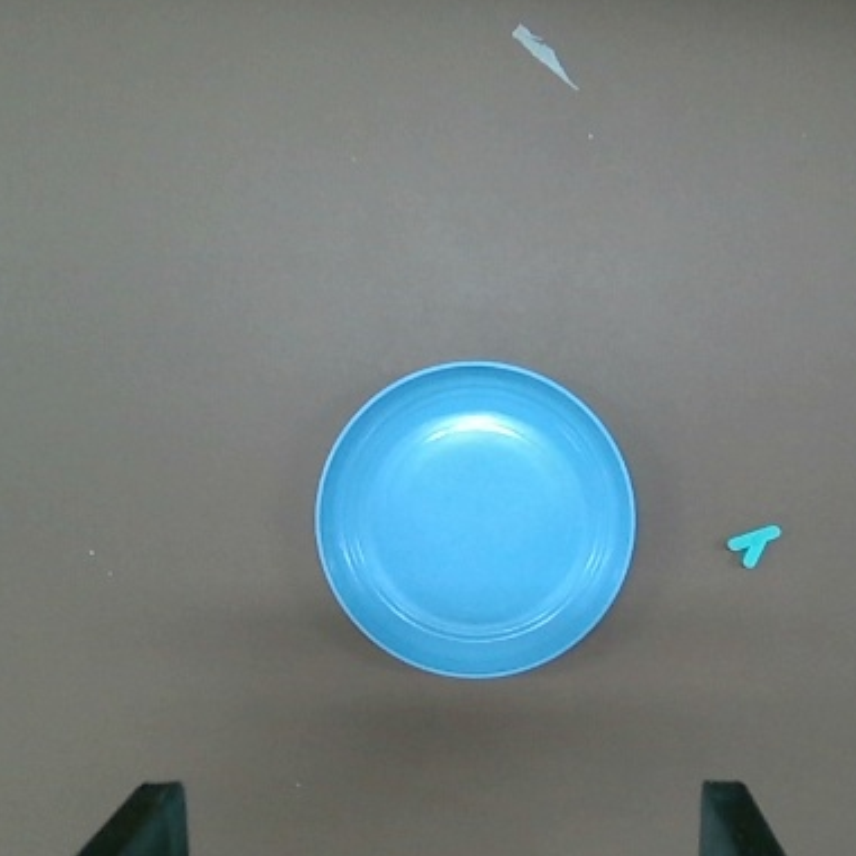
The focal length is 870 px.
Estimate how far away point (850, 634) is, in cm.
57.3
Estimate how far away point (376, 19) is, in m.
0.542
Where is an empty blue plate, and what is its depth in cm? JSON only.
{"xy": [475, 517], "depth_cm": 55.8}
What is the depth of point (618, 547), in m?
0.545
